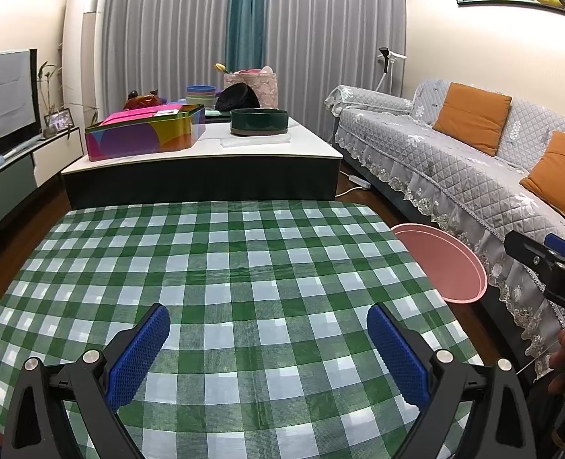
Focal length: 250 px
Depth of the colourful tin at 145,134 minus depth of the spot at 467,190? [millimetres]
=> -246
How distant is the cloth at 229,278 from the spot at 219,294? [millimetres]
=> 29
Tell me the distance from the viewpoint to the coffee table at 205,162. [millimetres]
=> 415
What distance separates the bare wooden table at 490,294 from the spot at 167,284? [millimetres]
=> No bare wooden table in this image
